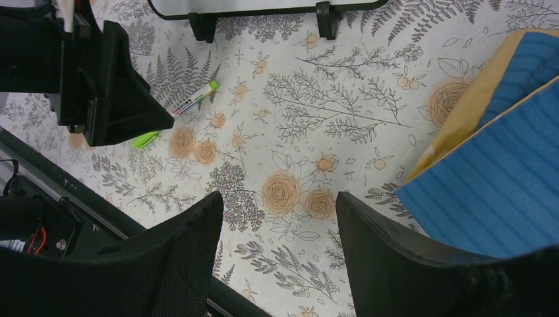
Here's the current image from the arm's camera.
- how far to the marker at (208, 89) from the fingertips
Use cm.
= 22.4
